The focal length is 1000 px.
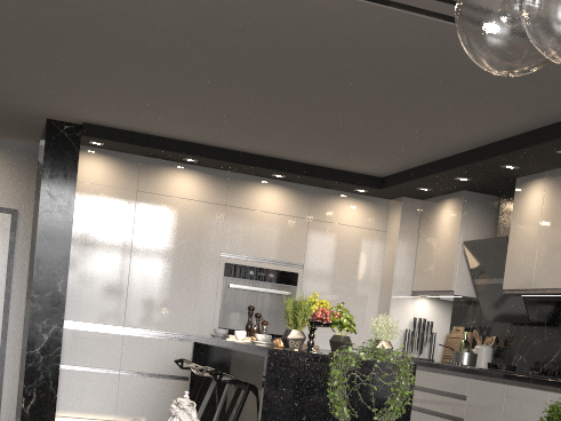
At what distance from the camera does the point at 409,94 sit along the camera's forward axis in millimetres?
5815

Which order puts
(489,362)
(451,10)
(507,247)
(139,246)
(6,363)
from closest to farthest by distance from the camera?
(451,10)
(507,247)
(489,362)
(139,246)
(6,363)

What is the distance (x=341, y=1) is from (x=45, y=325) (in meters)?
4.44

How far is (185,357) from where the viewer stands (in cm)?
858

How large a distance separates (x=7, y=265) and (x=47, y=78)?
3.01 m

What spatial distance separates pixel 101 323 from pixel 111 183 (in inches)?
44.6

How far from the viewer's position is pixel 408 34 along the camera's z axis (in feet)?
15.7

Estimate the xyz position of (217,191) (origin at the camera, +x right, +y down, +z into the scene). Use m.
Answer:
(-0.52, -0.14, 8.77)

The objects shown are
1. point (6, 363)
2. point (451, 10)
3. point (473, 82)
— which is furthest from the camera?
point (6, 363)

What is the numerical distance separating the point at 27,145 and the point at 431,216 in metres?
3.63

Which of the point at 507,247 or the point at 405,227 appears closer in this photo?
the point at 507,247

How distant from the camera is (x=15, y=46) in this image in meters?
6.07

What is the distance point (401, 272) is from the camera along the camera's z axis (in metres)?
8.84

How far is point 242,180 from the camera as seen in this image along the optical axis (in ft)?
29.0

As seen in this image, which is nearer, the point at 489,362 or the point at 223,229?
the point at 489,362

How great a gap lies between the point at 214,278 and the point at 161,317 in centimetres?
56

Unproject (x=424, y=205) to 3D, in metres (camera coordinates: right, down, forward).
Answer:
(1.26, -0.05, 8.87)

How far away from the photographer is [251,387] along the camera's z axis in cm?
586

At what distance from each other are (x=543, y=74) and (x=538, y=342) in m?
2.89

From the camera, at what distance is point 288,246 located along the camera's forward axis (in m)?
8.90

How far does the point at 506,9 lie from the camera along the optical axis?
2.04 meters

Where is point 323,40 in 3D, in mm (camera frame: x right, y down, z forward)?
(217, -791, 5059)

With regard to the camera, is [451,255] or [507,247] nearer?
[507,247]
